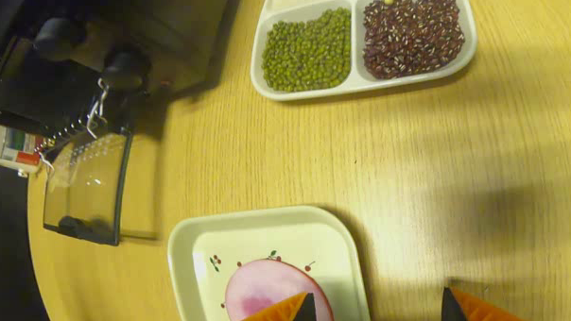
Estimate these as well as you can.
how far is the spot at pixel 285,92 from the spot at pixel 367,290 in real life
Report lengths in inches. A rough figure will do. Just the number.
6
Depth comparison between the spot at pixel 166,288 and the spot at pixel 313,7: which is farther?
spot at pixel 166,288
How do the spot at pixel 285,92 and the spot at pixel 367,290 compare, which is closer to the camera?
spot at pixel 367,290
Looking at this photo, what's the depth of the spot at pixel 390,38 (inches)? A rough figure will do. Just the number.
7
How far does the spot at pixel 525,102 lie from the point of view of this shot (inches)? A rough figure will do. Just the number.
5
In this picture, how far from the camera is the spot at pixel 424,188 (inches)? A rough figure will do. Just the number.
6
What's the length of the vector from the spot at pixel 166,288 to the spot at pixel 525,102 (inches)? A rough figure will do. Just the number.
13
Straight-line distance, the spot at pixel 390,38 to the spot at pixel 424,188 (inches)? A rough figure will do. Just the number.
4
